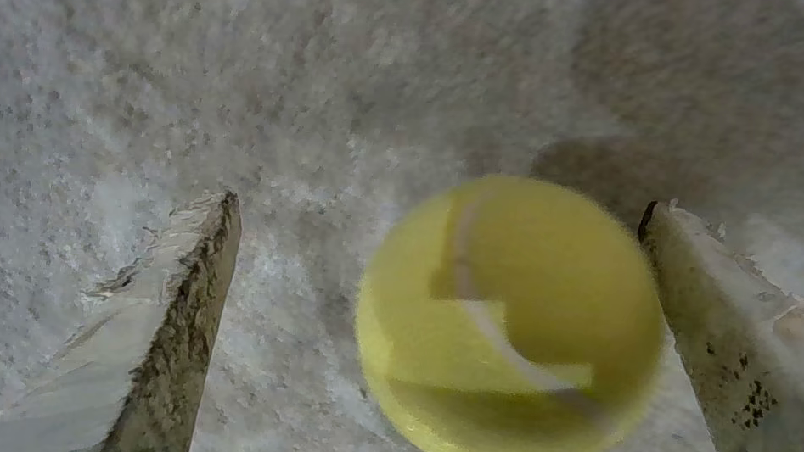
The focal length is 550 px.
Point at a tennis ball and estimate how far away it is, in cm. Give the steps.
Position in the image: (512, 324)
Endpoints: (360, 284), (656, 371)
Apparent size = sqrt((656 - 360)**2 + (371 - 284)**2) = 309 px
True size ~ 6.3 cm
Distance = focal length * true size / apparent size = 550 * 6.3 / 309 = 11.2 cm
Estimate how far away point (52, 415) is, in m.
0.071
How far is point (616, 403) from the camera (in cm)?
10.4
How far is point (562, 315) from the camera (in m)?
0.102
